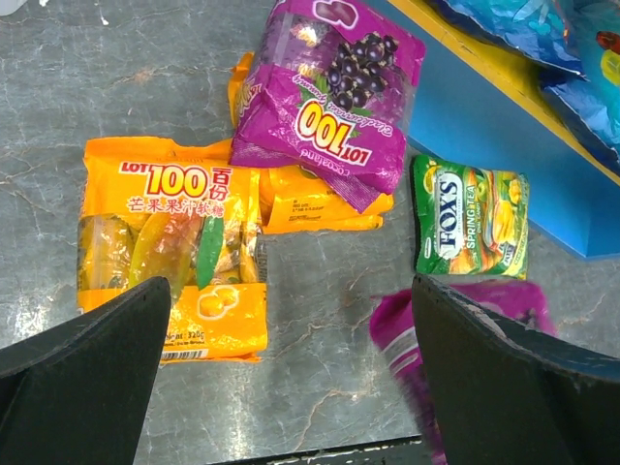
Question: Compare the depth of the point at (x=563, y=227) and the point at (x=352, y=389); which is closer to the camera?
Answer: The point at (x=352, y=389)

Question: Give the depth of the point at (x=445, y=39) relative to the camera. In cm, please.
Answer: About 35.2 cm

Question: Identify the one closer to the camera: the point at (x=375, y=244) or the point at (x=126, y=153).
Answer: The point at (x=126, y=153)

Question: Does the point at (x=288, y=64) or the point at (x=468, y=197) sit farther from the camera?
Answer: The point at (x=468, y=197)

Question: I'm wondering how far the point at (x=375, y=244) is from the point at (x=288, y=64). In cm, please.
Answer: About 22.0 cm

